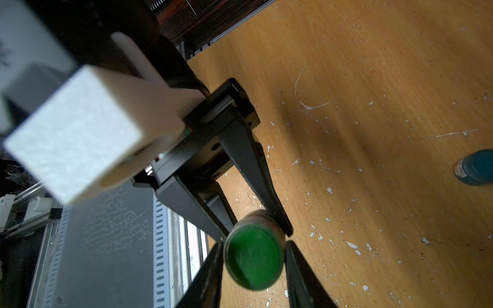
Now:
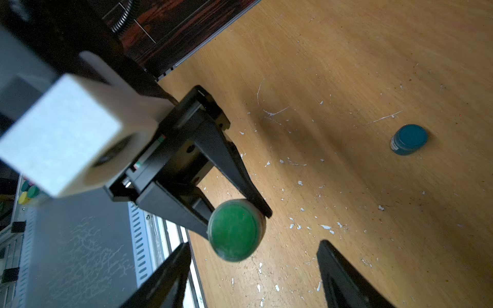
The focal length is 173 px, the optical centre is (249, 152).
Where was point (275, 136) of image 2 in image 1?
[309, 133]
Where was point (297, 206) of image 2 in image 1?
[322, 215]
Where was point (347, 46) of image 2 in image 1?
[417, 38]
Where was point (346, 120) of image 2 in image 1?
[400, 129]
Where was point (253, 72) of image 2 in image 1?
[295, 57]
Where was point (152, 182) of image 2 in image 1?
[173, 176]
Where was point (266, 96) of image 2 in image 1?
[306, 87]
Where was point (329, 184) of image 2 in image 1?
[364, 199]
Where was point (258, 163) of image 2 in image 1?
[285, 159]
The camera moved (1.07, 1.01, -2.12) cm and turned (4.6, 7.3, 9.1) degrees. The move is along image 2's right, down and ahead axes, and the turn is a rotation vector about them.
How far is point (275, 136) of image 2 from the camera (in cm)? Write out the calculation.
Same point in image 1: (309, 133)
Lens distortion: small
Corrected for the turn = (309, 133) rotated by (-4.6, -7.3, -9.1) degrees = (282, 140)
Disparity in x = 282 - 275 = 7 px, too small to triangulate
Depth ≈ 34.2 cm
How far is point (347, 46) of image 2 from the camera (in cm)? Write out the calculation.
Same point in image 1: (417, 38)
Lens distortion: small, but non-square pixels can throw off triangulation
Depth ≈ 35.0 cm
